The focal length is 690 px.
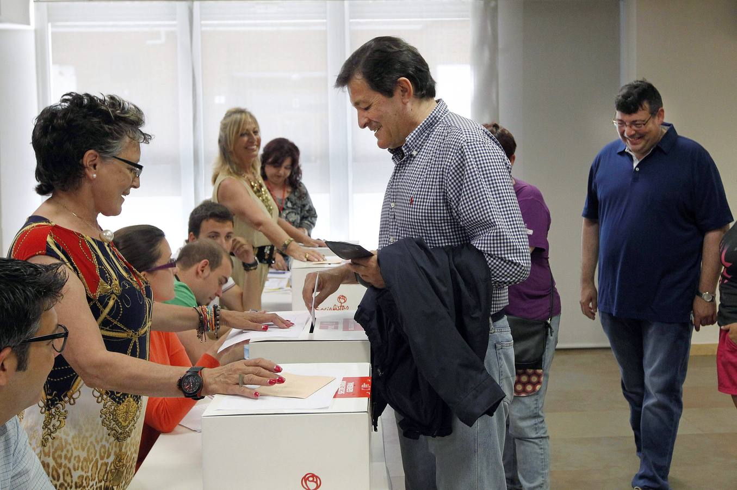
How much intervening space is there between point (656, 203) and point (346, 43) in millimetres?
3323

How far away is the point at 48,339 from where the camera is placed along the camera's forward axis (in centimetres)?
101

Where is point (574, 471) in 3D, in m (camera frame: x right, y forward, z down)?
(0.92, 3.07, 1.01)

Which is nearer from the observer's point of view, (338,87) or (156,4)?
(338,87)

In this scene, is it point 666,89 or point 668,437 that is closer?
point 668,437

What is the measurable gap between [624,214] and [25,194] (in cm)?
445

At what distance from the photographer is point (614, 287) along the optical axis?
9.25 ft

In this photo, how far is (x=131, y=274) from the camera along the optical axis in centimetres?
154

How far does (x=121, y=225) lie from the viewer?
18.3 feet

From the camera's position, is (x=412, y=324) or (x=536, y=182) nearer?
(x=412, y=324)

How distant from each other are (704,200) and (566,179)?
2.58 meters

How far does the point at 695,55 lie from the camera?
4824mm

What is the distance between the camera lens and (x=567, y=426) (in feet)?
12.1

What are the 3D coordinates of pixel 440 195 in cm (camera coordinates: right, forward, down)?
(16, 148, -11)

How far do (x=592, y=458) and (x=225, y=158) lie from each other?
2.35 metres

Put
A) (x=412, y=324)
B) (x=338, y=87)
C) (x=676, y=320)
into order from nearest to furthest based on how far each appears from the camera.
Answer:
(x=412, y=324) → (x=338, y=87) → (x=676, y=320)

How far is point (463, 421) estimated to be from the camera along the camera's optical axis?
1.35m

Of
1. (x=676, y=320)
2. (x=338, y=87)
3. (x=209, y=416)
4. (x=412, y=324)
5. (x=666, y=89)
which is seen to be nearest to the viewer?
(x=209, y=416)

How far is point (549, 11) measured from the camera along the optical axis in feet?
16.7

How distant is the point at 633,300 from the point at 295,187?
2.61 m

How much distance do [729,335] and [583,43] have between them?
320cm

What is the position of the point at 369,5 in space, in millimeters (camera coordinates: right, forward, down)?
(8, 5371, -1865)

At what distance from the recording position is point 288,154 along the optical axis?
4656 mm
